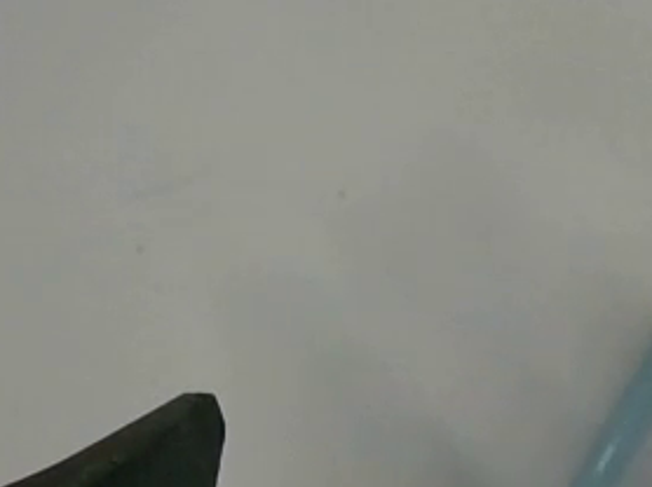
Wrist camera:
Pixel [186, 22] appears at a camera distance of 442 mm.
The camera sees pixel [524, 29] at a depth of 356 mm.
Depth comparison of pixel [118, 333] and pixel [538, 361]: the farther is pixel [118, 333].
Of pixel [235, 228] and pixel [31, 101], the one farther from the camera is pixel [31, 101].
